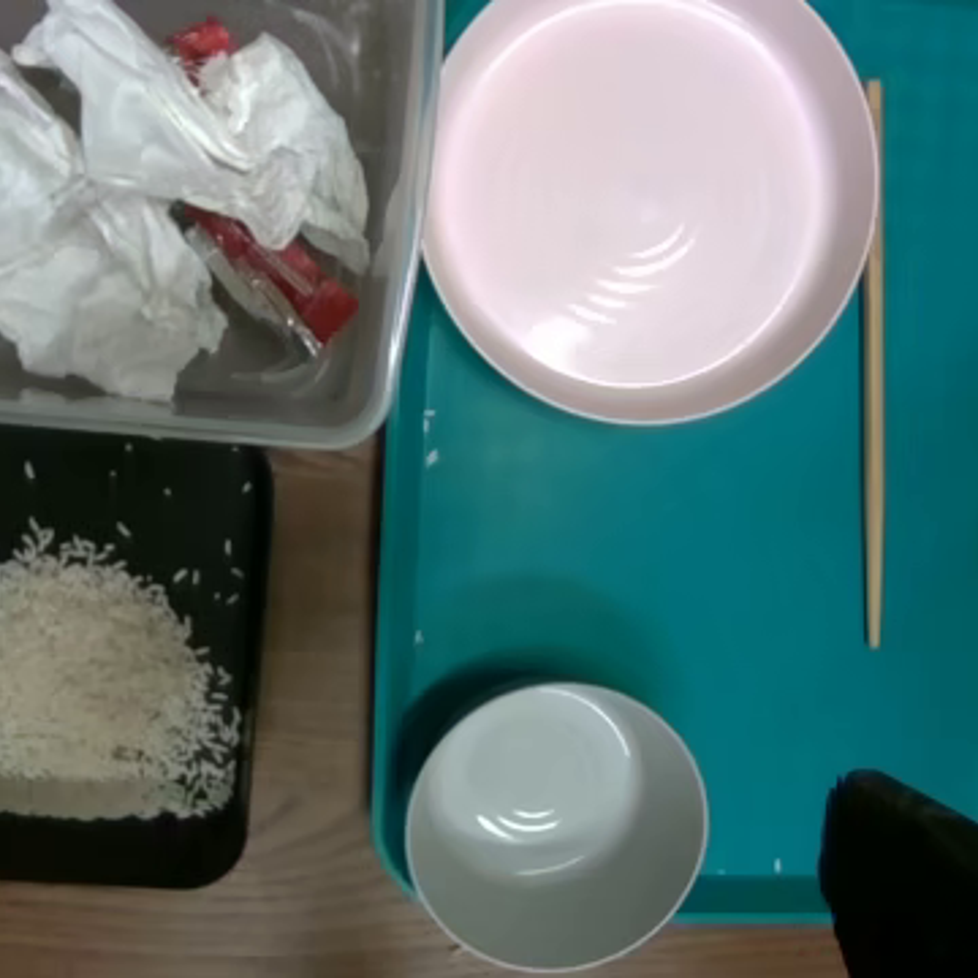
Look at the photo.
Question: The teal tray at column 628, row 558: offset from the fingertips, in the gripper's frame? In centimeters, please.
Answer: 9.7 to the right, 12.3 down, 26.2 forward

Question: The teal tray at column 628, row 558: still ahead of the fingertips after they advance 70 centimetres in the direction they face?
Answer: no

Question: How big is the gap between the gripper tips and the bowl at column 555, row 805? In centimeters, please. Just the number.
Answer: 32.4

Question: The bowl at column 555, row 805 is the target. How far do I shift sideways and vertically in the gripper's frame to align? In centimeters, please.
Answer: 6.7 to the right, 22.7 down

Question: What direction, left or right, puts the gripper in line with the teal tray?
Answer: right

